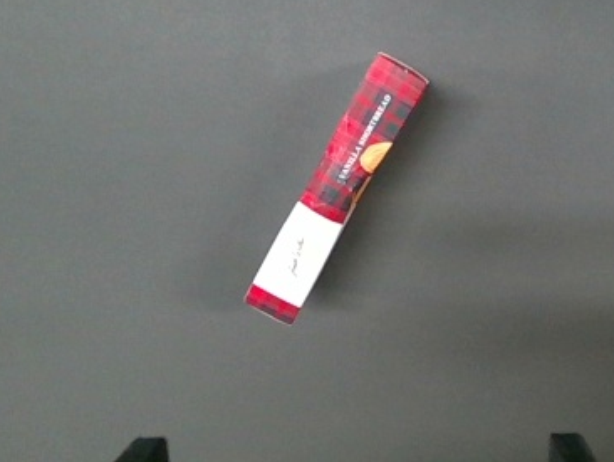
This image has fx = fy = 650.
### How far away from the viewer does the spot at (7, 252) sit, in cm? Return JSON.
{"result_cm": 61.1}

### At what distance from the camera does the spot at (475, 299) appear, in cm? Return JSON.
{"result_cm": 56.6}

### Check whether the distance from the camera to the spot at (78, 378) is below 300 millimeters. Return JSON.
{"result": false}

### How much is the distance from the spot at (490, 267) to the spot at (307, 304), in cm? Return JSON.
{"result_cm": 16.8}

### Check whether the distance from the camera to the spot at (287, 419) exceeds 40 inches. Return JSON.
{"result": false}

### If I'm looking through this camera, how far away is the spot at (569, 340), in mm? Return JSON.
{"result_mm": 565}

